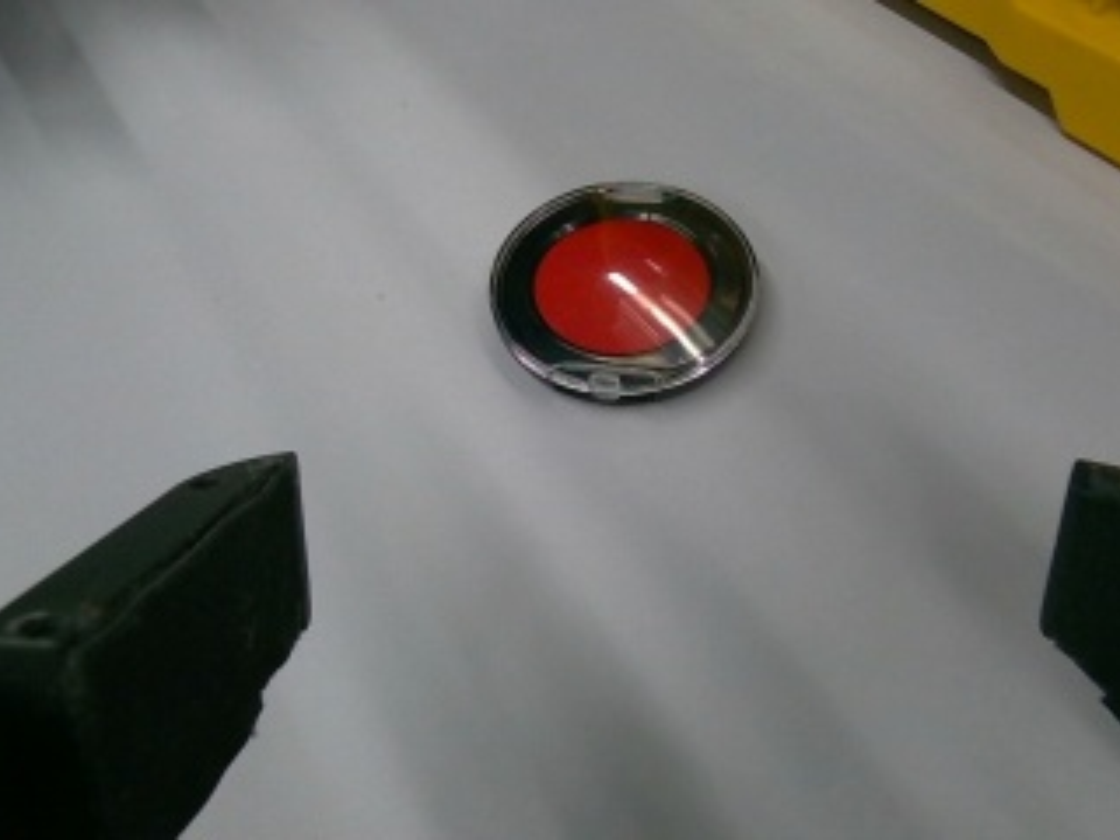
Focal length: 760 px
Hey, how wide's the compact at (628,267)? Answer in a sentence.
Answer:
For the compact at (628,267), the width is 61 mm.
